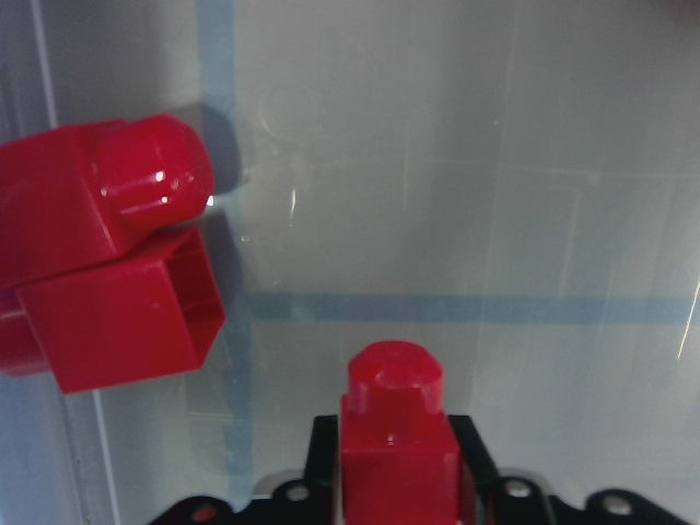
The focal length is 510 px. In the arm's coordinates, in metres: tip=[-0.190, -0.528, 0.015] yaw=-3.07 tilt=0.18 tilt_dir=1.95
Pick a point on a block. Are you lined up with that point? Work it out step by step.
Block: at (393, 439)
Spot straight below the gripper: (392, 446)
Offset right in the picture ≈ -0.003 m
Offset up in the picture ≈ 0.017 m
Picture right, in the arm's axes = (cos(yaw), sin(yaw)) = (cos(-3.07), sin(-3.07)) = (-0.997, -0.072)
Picture up, in the arm's axes = (-sin(yaw), cos(yaw)) = (0.072, -0.997)
Move = offset right × picture right + offset up × picture up = -0.003 × (-0.997, -0.072) + 0.017 × (0.072, -0.997) = (0.004, -0.017) m
Goal = tip + move = (-0.190, -0.528) + (0.004, -0.017) = (-0.186, -0.545) m
Length of the move = √(0.004² + (-0.017)²) = 0.017 m
Lined up (within 0.02 m)? 0.017 < 0.02, so yes
